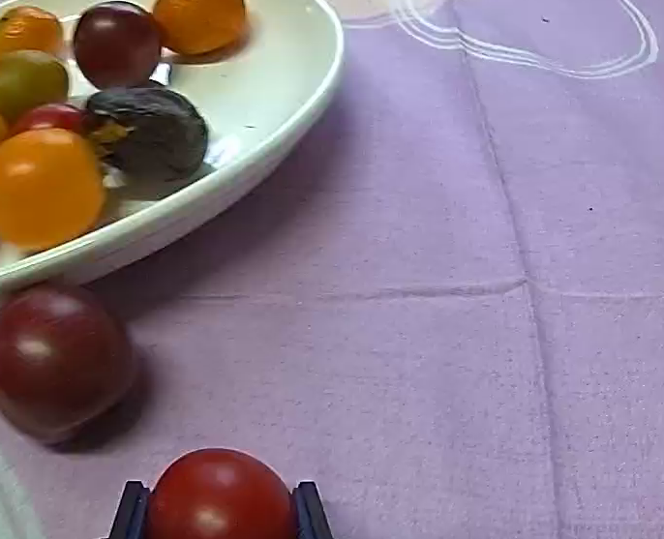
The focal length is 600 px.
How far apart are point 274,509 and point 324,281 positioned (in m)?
0.084

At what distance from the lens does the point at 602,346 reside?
154 millimetres

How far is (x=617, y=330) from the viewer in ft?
0.515

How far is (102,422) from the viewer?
14.1cm

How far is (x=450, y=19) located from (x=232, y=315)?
0.205 metres

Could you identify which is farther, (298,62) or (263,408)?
(298,62)

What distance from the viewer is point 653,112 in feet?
0.750

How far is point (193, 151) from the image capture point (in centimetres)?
18.1

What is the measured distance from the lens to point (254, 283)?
0.174 meters

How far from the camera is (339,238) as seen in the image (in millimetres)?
185

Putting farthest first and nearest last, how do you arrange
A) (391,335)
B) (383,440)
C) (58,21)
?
1. (58,21)
2. (391,335)
3. (383,440)

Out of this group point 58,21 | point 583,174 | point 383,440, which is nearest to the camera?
point 383,440

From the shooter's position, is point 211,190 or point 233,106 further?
point 233,106

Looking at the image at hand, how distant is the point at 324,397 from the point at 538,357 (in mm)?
59

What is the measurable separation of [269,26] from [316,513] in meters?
0.225

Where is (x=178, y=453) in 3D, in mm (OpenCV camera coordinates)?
(-37, 44, 136)

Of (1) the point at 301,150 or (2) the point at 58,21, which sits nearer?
(1) the point at 301,150

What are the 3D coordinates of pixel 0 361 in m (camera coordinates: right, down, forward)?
(-0.075, 0.020, 0.120)

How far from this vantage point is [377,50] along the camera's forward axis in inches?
10.57

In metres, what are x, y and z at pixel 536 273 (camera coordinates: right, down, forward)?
(0.062, 0.000, 0.173)

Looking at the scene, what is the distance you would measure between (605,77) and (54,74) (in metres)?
0.238

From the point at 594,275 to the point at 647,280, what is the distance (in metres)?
0.018

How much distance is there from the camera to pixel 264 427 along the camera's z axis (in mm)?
141
